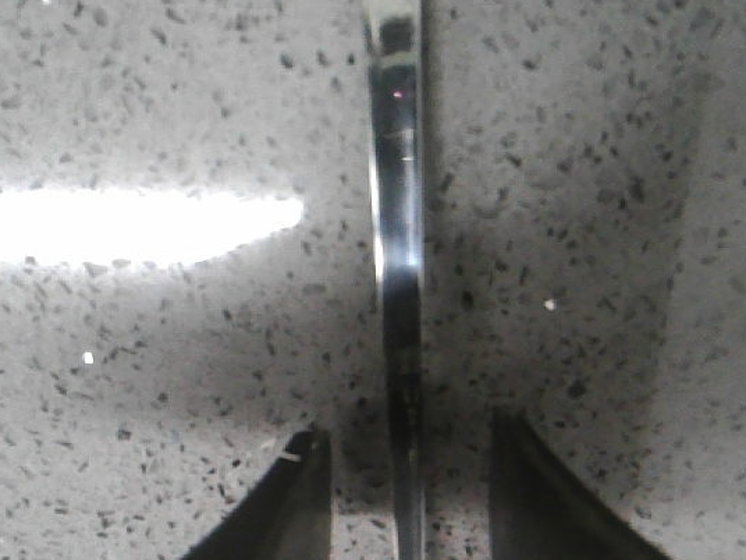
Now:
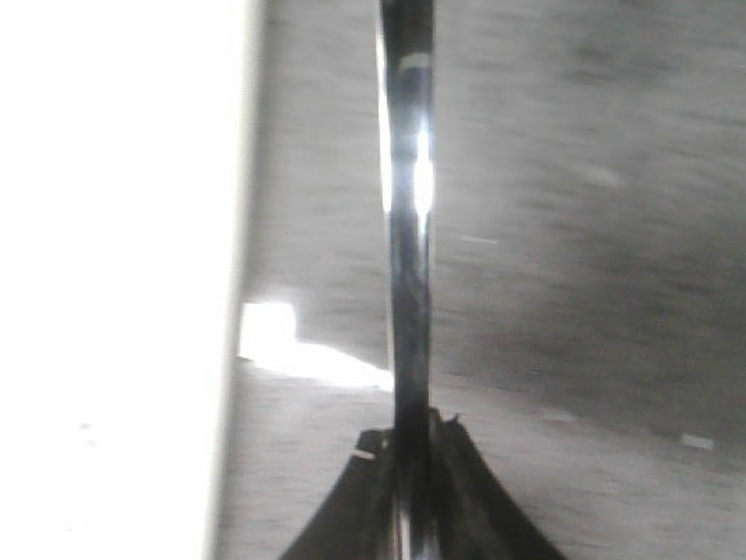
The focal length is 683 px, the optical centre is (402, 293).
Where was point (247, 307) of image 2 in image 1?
out of view
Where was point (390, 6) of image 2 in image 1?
moved
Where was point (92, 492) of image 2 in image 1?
out of view
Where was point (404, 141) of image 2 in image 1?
moved
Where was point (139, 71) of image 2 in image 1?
out of view
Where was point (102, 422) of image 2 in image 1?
out of view
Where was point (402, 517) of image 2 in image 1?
moved
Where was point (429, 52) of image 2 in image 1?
moved
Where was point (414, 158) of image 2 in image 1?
moved
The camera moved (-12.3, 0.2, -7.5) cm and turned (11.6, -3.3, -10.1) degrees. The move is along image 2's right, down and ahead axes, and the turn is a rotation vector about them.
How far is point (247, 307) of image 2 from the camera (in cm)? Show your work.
In image 1: out of view, so can't triangulate
Depth by eye ≈ 19.9 cm
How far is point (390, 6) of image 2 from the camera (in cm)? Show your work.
In image 1: it moved, so can't triangulate
Depth by eye ≈ 6.8 cm
